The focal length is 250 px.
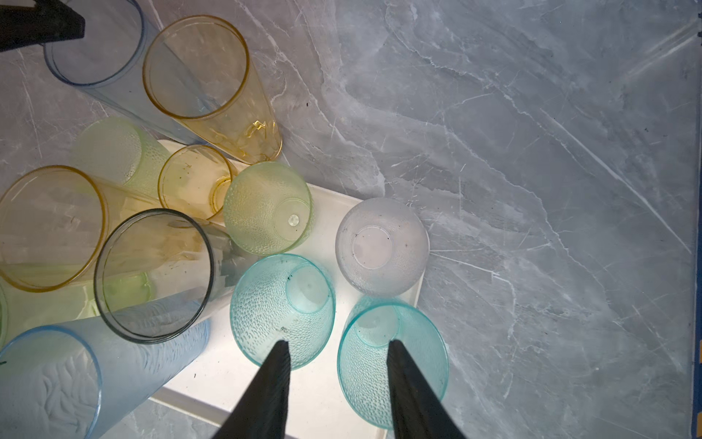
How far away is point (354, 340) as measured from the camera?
0.598 feet

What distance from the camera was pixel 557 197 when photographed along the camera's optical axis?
0.999 ft

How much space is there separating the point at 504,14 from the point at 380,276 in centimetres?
38.9

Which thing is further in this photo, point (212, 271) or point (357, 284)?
point (357, 284)

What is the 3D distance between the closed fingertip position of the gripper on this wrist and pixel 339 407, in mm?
239

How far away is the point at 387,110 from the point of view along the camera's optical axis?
328 mm

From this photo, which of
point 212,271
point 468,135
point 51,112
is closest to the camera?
point 212,271

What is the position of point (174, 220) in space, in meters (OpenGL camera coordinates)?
(-0.124, -0.006, -0.182)

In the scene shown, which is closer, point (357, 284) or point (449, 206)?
point (357, 284)

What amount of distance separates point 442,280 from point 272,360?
0.258 meters

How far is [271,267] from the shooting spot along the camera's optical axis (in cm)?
19.3

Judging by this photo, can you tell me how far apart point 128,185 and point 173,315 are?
0.131 metres

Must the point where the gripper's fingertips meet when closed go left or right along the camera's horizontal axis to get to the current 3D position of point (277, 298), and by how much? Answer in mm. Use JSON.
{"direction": "left", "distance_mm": 51}

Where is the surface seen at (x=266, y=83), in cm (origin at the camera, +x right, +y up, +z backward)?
(-10.5, 16.6, -33.9)

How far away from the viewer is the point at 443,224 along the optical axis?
305 mm

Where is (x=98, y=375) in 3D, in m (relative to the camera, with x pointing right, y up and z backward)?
(-0.156, -0.098, -0.158)

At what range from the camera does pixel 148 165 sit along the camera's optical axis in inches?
9.59

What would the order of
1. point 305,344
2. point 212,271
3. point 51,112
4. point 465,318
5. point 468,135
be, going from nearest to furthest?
point 212,271
point 305,344
point 465,318
point 468,135
point 51,112

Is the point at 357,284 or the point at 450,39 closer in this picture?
the point at 357,284

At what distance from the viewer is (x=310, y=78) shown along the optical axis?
1.110 ft

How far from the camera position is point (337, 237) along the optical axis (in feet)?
0.675

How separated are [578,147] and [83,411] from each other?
0.569 m

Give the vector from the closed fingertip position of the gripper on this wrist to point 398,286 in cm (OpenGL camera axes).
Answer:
(4.6, -0.6, -10.5)

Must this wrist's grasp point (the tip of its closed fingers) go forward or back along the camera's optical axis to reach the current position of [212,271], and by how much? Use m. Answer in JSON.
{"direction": "forward", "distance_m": 0.070}

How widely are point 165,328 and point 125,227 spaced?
0.072m

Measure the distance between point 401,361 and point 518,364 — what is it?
292 mm

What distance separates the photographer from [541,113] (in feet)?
1.052
